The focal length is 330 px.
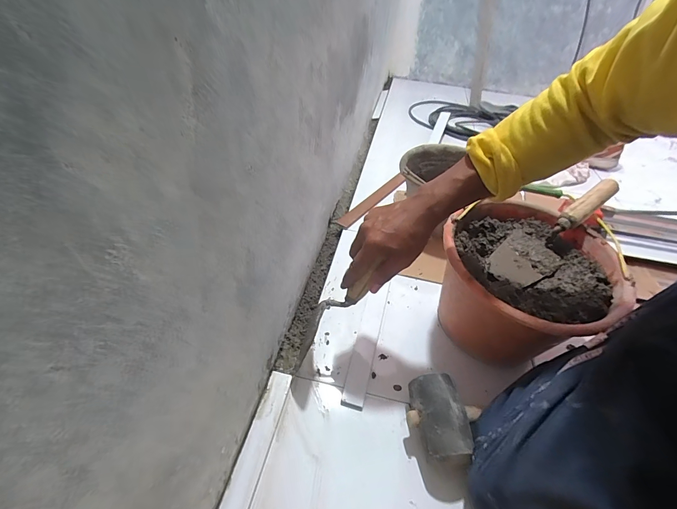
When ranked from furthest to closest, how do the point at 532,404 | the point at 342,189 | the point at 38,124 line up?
the point at 342,189 > the point at 532,404 > the point at 38,124

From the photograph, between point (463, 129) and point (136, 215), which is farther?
point (463, 129)

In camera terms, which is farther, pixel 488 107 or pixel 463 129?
pixel 488 107

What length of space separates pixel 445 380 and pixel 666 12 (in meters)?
0.434

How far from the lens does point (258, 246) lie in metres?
0.371

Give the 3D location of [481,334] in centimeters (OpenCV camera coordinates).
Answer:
(22.8, 12.8, 51.8)

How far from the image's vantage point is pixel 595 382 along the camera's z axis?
331mm

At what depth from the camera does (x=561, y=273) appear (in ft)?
1.743

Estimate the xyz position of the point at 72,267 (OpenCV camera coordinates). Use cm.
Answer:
(-11.9, 0.6, 14.7)

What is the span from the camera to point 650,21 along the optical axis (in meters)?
0.248

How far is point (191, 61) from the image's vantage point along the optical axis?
19.9 cm

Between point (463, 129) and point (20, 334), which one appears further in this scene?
point (463, 129)

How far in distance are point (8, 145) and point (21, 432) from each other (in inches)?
4.56

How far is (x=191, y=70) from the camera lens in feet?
0.658

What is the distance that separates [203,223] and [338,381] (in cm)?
38.3

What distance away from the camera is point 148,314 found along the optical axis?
0.203 meters

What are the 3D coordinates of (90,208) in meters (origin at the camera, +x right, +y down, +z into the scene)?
(-0.114, -0.021, 0.149)

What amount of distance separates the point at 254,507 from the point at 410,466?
0.210 meters

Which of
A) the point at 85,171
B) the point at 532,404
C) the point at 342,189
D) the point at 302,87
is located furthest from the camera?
the point at 342,189

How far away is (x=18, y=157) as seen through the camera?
116 millimetres

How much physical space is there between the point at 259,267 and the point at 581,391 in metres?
0.369

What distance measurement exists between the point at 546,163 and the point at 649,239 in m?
0.670

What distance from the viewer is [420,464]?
0.458 metres
